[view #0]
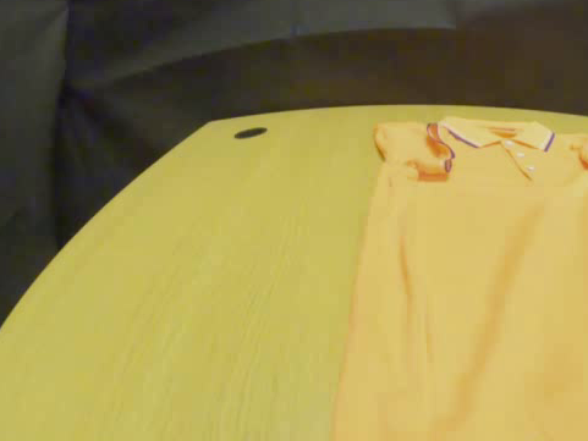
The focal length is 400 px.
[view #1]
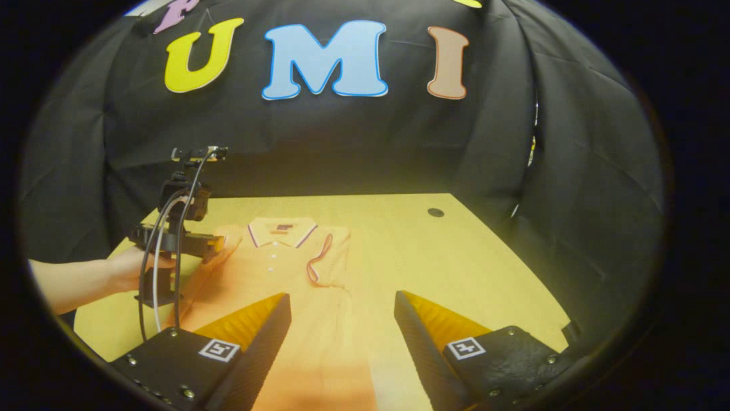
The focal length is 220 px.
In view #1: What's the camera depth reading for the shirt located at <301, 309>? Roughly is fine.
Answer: It's roughly 31 cm from the lens.
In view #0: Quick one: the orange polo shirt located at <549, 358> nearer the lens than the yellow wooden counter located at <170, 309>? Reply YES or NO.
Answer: YES.
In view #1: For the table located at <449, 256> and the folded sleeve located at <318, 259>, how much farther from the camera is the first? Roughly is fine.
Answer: I'd say 7 cm.
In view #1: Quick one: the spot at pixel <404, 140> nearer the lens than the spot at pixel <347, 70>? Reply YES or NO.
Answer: NO.
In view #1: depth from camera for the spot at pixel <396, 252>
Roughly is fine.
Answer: I'd say 48 cm.
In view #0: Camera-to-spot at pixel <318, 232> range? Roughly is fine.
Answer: Depth: 34 cm.
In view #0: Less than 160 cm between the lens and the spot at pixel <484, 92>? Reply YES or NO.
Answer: YES.
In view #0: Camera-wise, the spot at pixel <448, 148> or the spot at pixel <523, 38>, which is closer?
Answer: The spot at pixel <448, 148> is closer to the camera.
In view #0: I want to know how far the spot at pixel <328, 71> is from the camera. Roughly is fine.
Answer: 74 cm or so.
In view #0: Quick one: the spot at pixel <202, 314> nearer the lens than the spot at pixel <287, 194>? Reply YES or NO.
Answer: YES.
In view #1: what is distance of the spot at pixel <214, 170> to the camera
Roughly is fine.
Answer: Somewhere near 56 cm.
